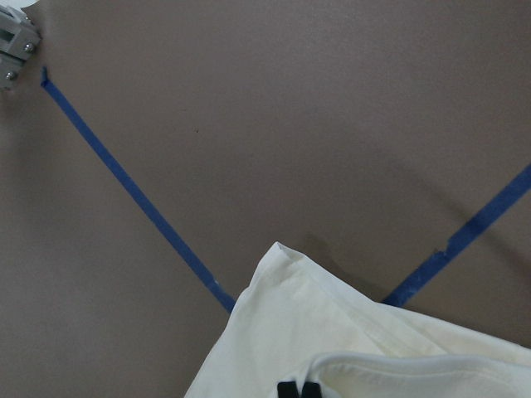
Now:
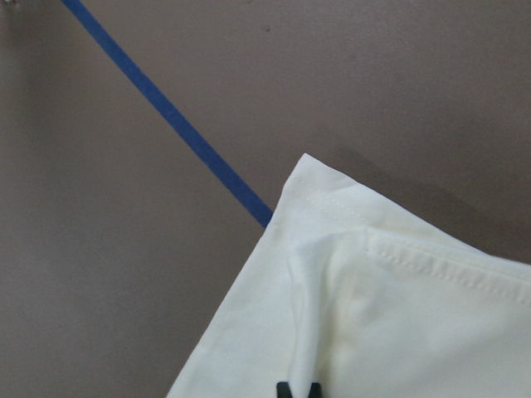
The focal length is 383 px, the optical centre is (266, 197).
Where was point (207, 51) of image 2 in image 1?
[155, 141]
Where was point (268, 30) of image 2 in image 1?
[197, 130]
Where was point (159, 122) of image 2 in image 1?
[120, 189]
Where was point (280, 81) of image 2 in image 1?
[204, 167]
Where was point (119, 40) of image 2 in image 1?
[91, 126]
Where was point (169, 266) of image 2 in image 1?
[127, 296]
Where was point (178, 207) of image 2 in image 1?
[134, 253]
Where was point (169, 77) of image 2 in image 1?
[128, 157]
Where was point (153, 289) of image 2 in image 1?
[115, 314]
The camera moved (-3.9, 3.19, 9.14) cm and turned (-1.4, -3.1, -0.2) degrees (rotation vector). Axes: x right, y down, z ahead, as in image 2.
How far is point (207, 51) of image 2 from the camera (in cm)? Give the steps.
Match in image 1: (155, 141)
Lens distortion: small
Without the rotation = (155, 141) rotated by (1.4, 3.1, 0.2) degrees = (177, 132)
Shift in y = 132 - 51 = 81 px
Pixels from centre = 132 - 197 = -65 px
Depth = (focal length * move down - pixels from centre * move ahead) / shift = (383 * 3.19 - (-65) * 9.14) / 81 = (1221.77 - (-594.1)) / 81 = 1815.87 / 81 = 22.4 cm
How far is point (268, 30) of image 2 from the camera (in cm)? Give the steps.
Match in image 1: (197, 130)
Lens distortion: small
Without the rotation = (197, 130) rotated by (1.4, 3.1, 0.2) degrees = (218, 121)
Shift in y = 121 - 30 = 91 px
Pixels from centre = 121 - 197 = -76 px
Depth = (focal length * move down - pixels from centre * move ahead) / shift = (383 * 3.19 - (-76) * 9.14) / 91 = (1221.77 - (-694.64)) / 91 = 1916.41 / 91 = 21.1 cm
